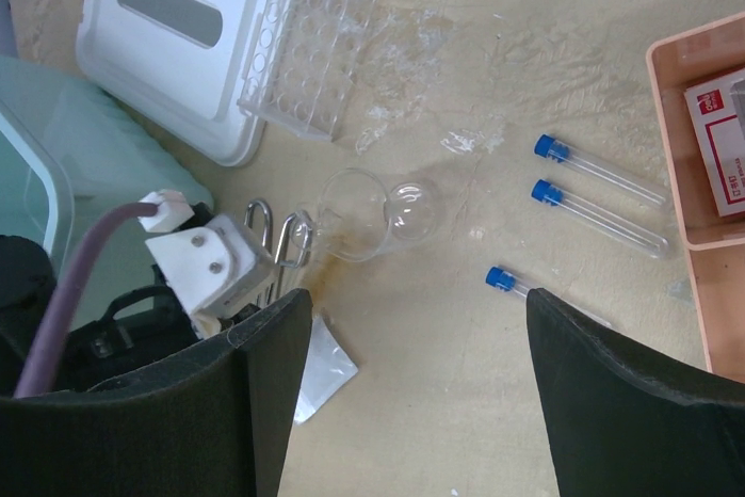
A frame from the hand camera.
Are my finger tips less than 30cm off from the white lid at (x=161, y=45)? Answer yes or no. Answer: no
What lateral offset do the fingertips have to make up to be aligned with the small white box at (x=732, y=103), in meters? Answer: right: 0.156m
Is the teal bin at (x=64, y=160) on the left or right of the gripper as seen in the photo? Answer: left
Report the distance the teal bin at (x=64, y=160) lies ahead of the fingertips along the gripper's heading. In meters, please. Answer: 0.178m
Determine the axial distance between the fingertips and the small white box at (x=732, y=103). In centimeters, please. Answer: 11.8cm
